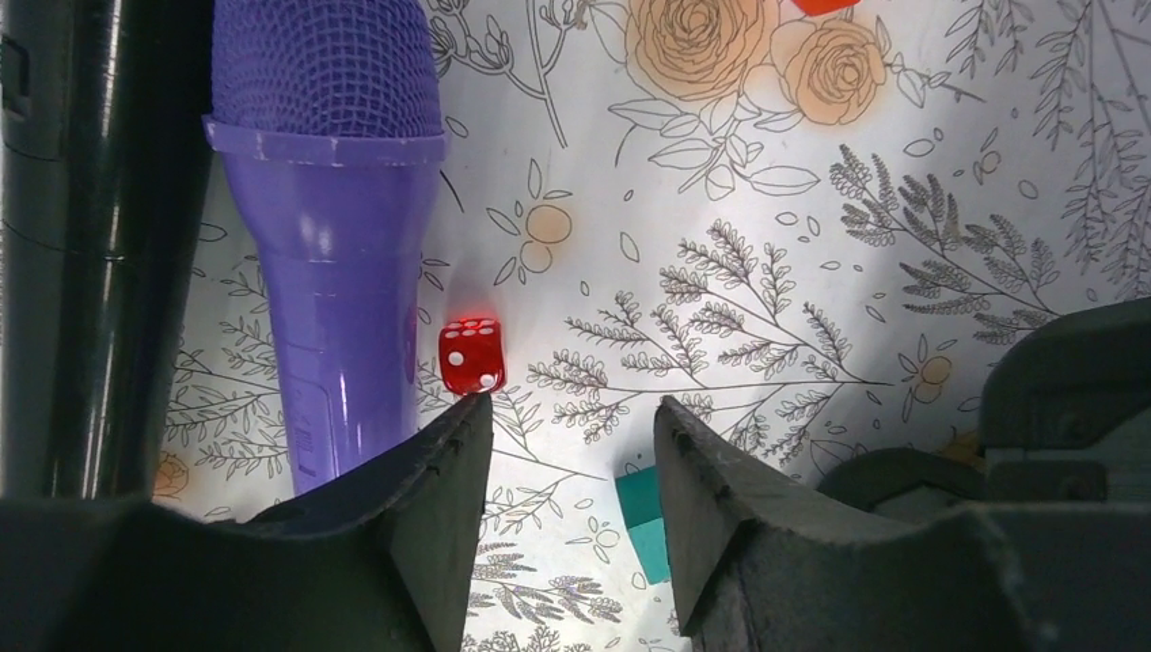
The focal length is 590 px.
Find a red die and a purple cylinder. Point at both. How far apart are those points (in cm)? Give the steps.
Red die: pixel (473, 372), depth ≈ 16.3 cm
Purple cylinder: pixel (333, 196), depth ≈ 11.3 cm
Difference in the image plane ≈ 4.2 cm
Depth difference = 16.3 - 11.3 = 5.0 cm
Total distance = √(difference in the image plane² + depth difference²) = √(4.2² + 5.0²) = 6.5 cm
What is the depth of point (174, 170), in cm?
12.7
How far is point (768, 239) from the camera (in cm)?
17.3
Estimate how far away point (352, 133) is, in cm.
10.8
